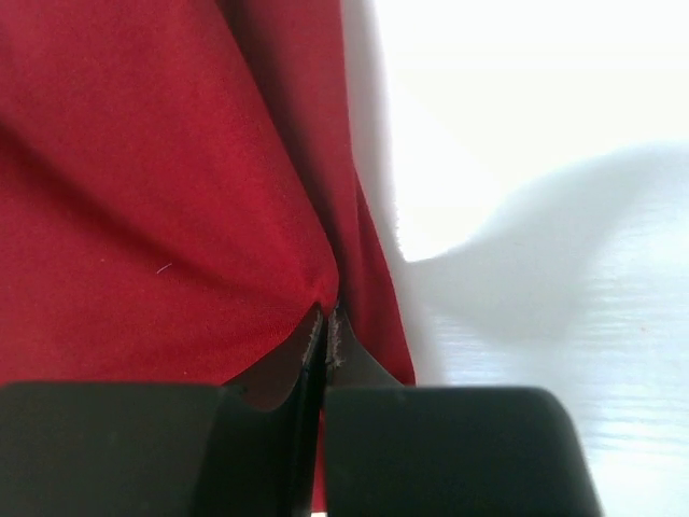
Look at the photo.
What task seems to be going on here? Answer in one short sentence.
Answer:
The gripper seems to be grasping a piece of red cloth, perhaps to move or fold it.
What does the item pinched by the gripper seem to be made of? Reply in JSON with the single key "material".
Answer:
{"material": "fabric"}
Tell me the distance between the point at (402, 333) and the red cloth @ (163, 183). Measure in centimetres.
Answer:
I get 10.5 centimeters.
Looking at this photo, what's the depth of the red cloth @ (163, 183) in centimetres?
Answer:
Looks like 15.8 centimeters.
whether the point at (225, 42) is farther from the viewer than the point at (430, 364)
Answer:
No
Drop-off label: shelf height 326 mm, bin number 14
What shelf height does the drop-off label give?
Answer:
326 mm
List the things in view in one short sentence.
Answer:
A red cloth, two dark gripper fingers and a white surface are in view.
